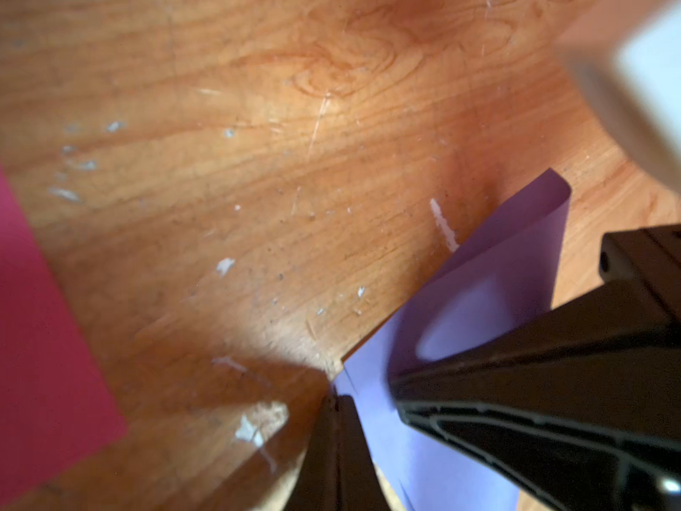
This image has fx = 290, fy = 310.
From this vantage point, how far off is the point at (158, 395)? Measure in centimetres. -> about 7.2 cm
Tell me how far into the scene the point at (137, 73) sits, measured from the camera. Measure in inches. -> about 2.6 in
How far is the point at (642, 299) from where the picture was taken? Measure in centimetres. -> about 8.4 cm
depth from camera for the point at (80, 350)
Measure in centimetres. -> about 6.3 cm
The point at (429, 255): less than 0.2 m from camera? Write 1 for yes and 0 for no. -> 1
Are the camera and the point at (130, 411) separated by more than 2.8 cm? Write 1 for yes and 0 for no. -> 1
